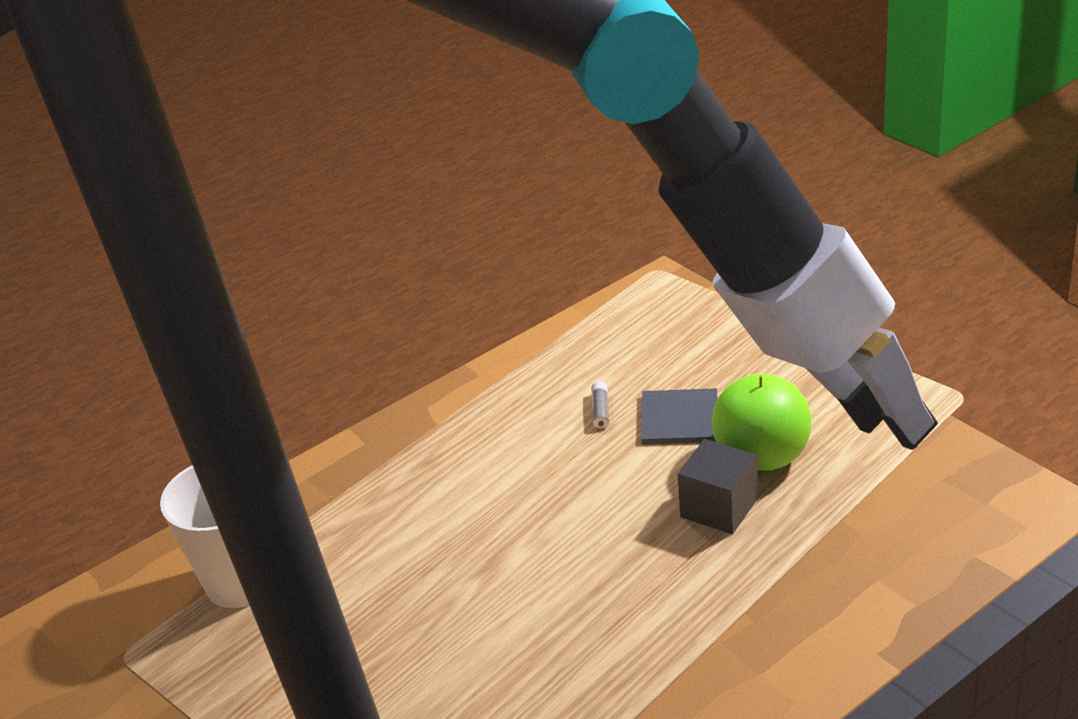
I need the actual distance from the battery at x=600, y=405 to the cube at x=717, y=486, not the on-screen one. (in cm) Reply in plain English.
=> In the real scene, the battery at x=600, y=405 and the cube at x=717, y=486 are separated by 18 cm, point to point.
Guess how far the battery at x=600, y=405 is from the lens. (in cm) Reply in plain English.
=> The battery at x=600, y=405 is at a depth of 134 cm.
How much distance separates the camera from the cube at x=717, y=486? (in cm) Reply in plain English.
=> From where the picture was taken, the cube at x=717, y=486 is about 119 cm away.
